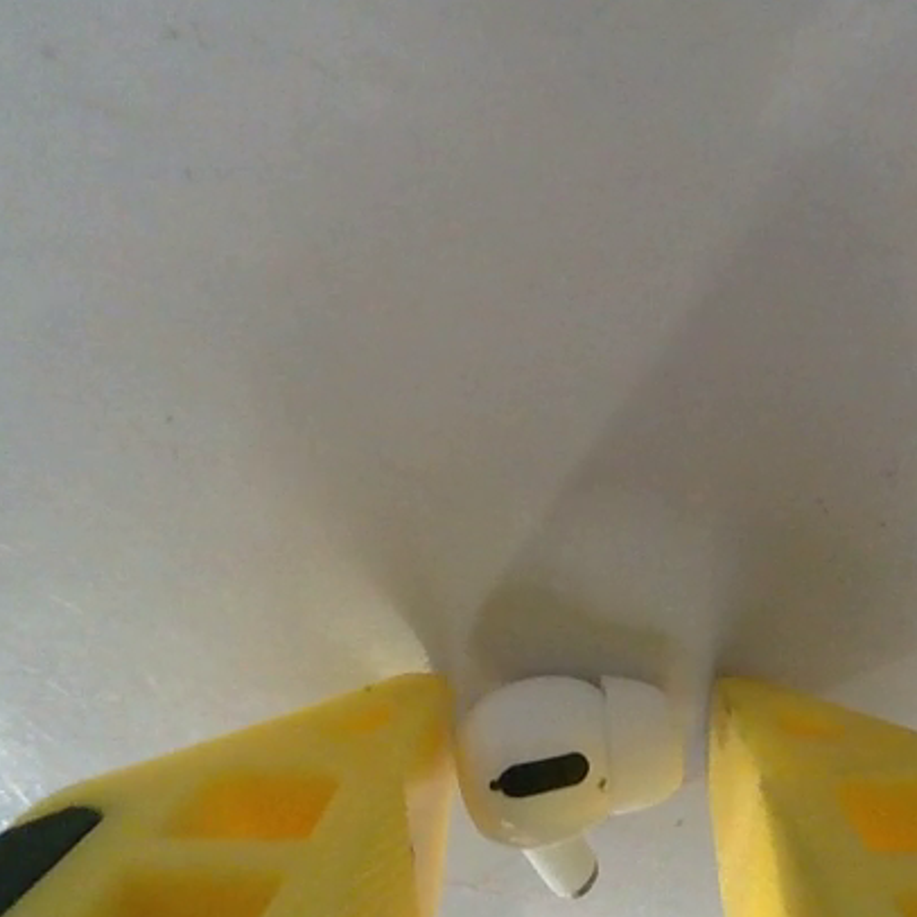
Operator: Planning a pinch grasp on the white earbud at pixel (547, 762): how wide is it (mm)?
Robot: 20 millimetres
